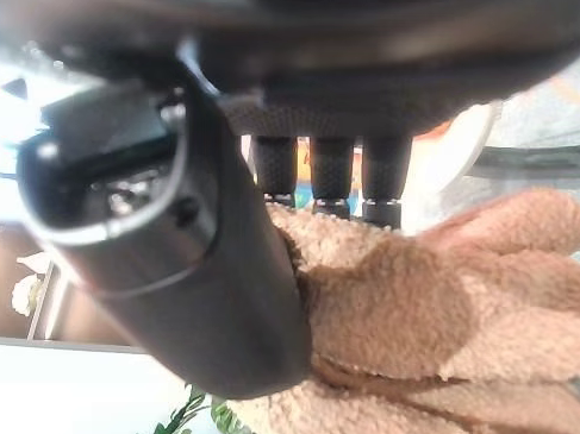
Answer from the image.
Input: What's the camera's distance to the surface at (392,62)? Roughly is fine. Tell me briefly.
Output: About 6 centimeters from the camera.
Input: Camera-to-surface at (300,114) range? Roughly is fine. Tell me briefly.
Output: The depth is 7 centimeters.
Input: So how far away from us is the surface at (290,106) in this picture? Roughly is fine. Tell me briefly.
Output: 7 centimeters or so.
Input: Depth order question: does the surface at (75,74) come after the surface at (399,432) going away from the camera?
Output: no
